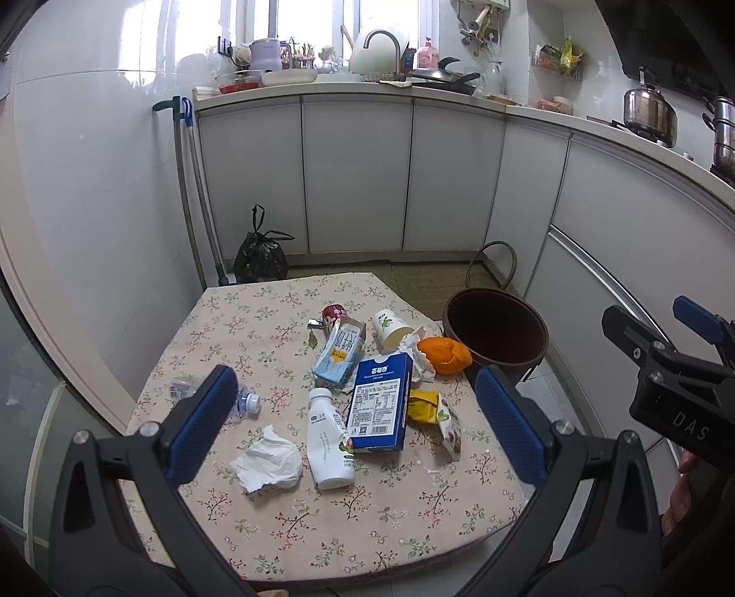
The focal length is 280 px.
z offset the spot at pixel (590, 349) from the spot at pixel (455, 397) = 13.1 cm
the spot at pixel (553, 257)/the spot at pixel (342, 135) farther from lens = the spot at pixel (342, 135)
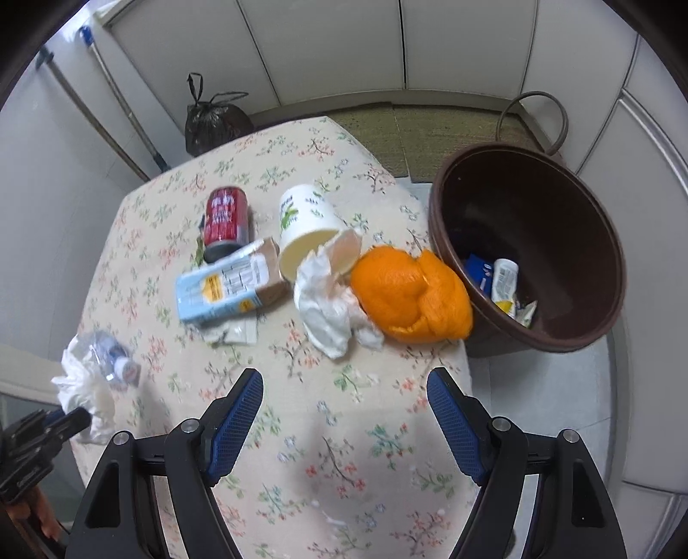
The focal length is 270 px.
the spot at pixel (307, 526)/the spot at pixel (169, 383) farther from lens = the spot at pixel (169, 383)
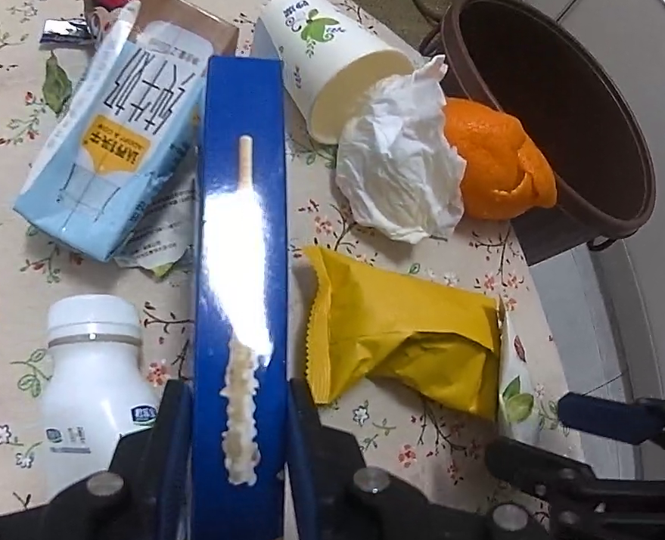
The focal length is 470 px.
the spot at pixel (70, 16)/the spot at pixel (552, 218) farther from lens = the spot at pixel (552, 218)
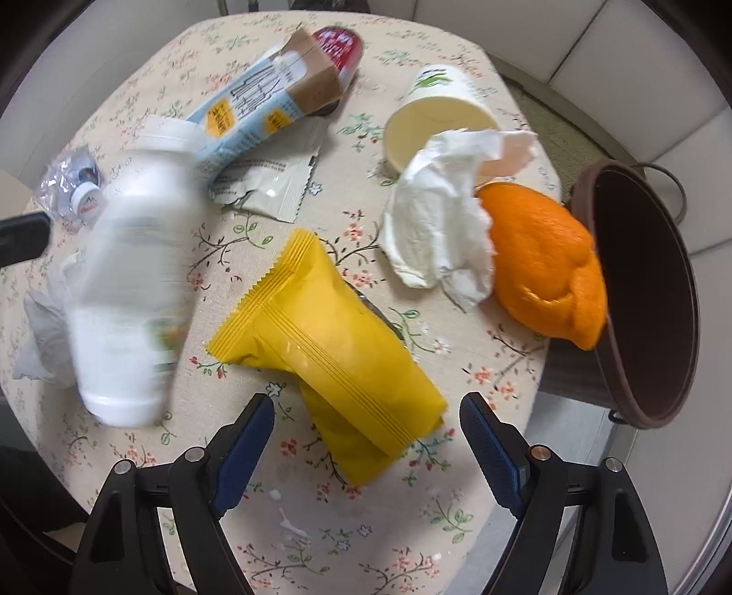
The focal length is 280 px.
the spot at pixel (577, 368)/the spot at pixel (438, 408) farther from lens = the spot at pixel (577, 368)
